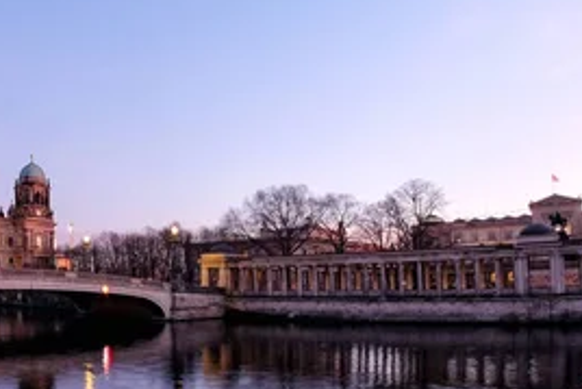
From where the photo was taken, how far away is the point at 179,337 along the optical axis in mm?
56041

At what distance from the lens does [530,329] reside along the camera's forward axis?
2492 inches

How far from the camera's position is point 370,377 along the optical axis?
36.6 meters

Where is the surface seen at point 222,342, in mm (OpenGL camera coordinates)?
(-5539, -11841, -53235)

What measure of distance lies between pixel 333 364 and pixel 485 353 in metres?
11.2

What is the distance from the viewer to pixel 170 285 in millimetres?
70906

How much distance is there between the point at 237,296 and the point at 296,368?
38917 mm

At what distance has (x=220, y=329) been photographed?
6461 centimetres

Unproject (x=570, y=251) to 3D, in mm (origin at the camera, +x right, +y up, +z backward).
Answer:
(27098, -5901, -73261)

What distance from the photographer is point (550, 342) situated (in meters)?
52.7

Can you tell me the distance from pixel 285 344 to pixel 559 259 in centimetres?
3365

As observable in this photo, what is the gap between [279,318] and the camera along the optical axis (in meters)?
73.7

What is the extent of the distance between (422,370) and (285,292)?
40893 mm

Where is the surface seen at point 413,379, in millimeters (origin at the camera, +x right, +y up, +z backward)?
(6153, -9640, -36173)

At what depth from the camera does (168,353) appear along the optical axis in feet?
150

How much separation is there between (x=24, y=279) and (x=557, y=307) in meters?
49.0

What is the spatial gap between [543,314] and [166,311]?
119ft

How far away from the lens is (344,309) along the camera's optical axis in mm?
71628
